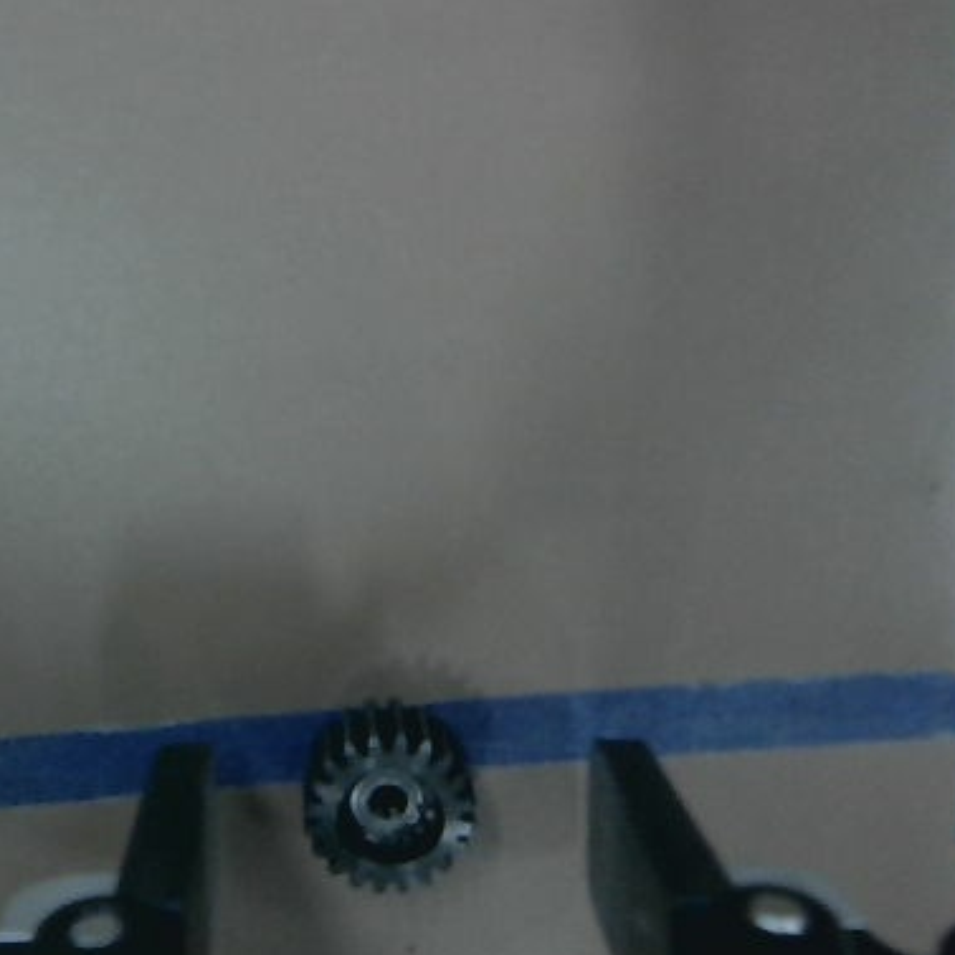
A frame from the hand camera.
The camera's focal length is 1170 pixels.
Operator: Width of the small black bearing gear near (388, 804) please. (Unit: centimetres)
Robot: About 2.2 centimetres
